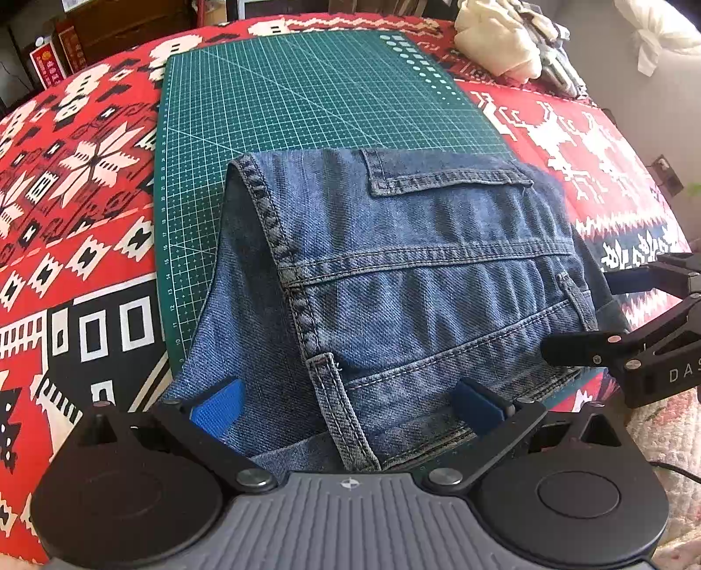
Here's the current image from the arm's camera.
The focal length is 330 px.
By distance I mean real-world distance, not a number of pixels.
As the crow flies, point (302, 102) to point (222, 370) is 22.6 cm.
From the lens, point (222, 370) is about 14.7 cm away.
From the viewpoint of this photo, point (239, 279) is 16.2 cm away.
Point (418, 143) has a depth from the camera of 23.9 cm.
The 3D distance between point (239, 279) and point (307, 221) comes to 4.6 cm.
Point (318, 26) lies at roughly 31.2 cm from the camera.
The direct distance between point (550, 169) and point (418, 143) works out to 14.7 cm.
